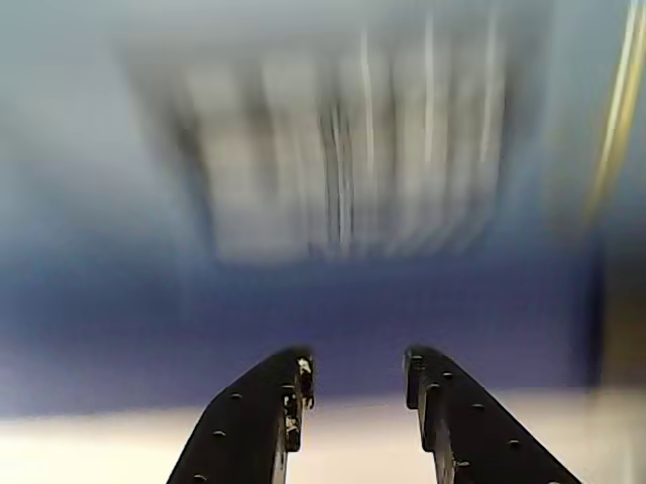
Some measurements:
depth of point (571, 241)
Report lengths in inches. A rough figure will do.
The camera is 13 in from point (571, 241).

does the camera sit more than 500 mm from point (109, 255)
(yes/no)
no

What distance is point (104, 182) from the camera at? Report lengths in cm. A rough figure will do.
Roughly 30 cm.

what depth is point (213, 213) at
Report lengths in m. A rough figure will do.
Depth: 0.32 m.

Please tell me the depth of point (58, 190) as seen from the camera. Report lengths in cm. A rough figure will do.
About 30 cm.

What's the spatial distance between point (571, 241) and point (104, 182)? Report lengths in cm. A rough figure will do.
That's roughly 23 cm.

